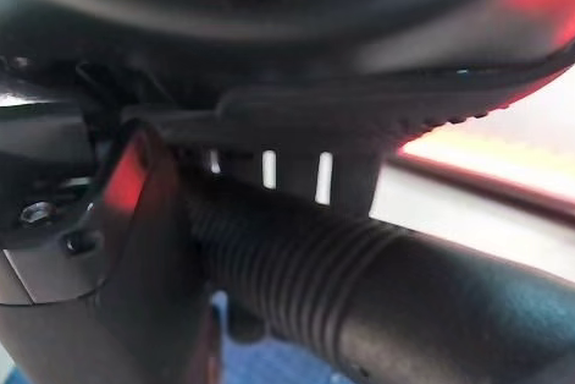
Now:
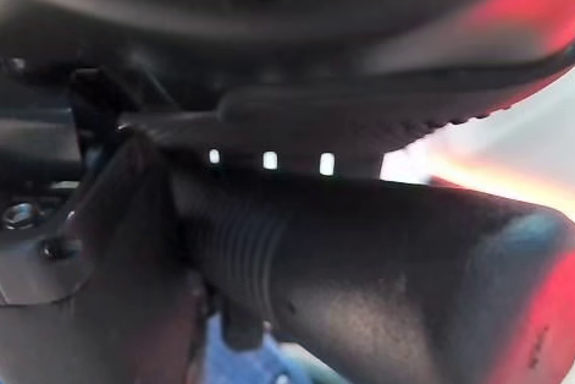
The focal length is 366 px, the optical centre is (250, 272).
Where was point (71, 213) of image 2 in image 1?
moved
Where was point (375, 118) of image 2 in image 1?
on the gripper
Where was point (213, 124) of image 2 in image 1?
on the gripper
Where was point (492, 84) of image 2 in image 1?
on the gripper
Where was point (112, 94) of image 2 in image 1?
on the gripper
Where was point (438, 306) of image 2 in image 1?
on the gripper
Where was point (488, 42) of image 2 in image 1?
on the gripper
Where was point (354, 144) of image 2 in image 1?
on the gripper
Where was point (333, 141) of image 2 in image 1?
on the gripper
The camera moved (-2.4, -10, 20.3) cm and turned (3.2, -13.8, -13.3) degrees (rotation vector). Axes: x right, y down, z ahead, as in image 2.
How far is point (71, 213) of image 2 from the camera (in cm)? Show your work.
Same point in image 1: it moved, so can't triangulate
Estimated depth ≈ 5.3 cm
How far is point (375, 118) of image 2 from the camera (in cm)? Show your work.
Same point in image 1: it moves with the camera, so can't triangulate
Estimated depth ≈ 5.8 cm
